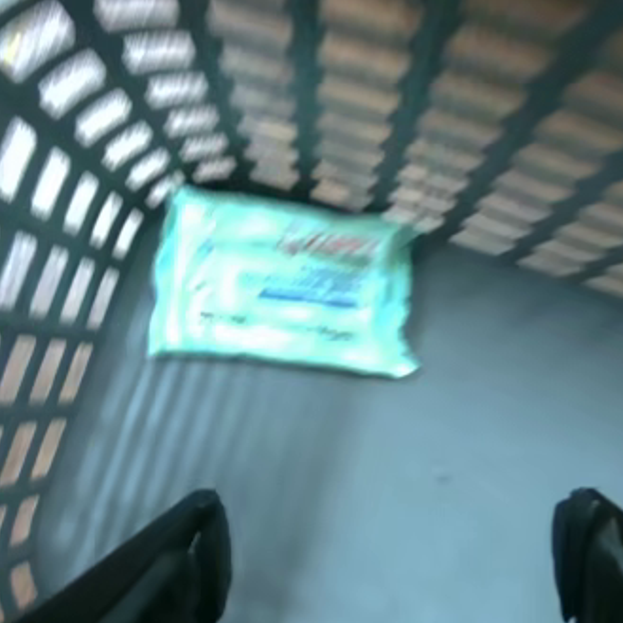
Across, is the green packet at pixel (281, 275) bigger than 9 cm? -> no
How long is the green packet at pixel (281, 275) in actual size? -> Somewhere around 12.1 cm.
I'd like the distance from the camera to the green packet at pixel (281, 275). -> I'd say 28.6 cm.
